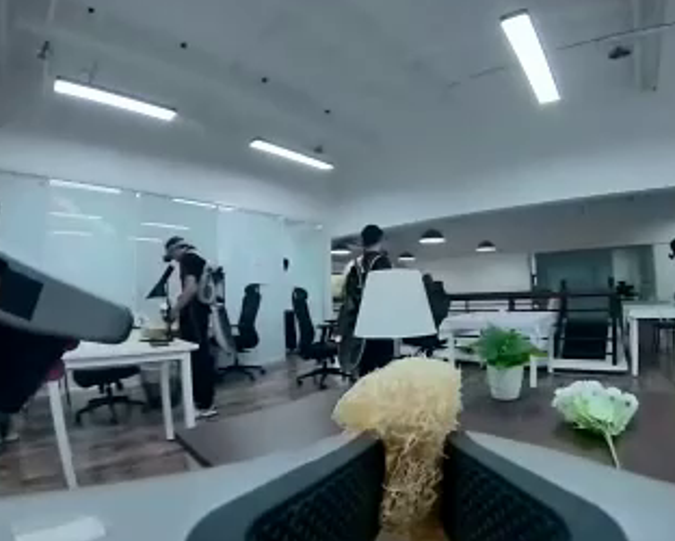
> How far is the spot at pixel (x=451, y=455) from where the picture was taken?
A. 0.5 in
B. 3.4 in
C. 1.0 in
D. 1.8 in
B. 3.4 in
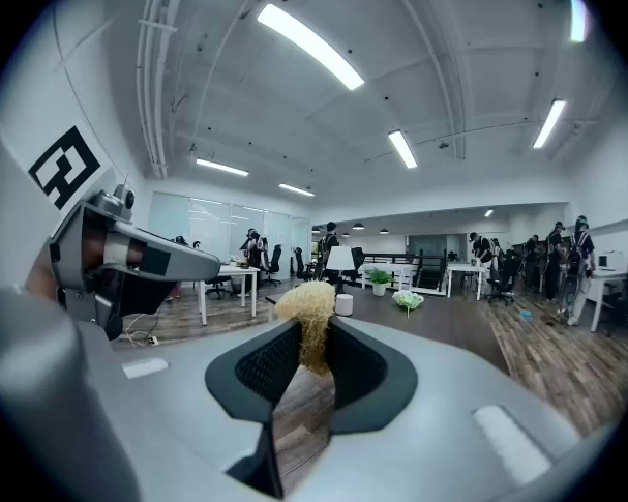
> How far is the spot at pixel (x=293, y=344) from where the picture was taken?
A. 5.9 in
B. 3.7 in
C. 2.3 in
B. 3.7 in
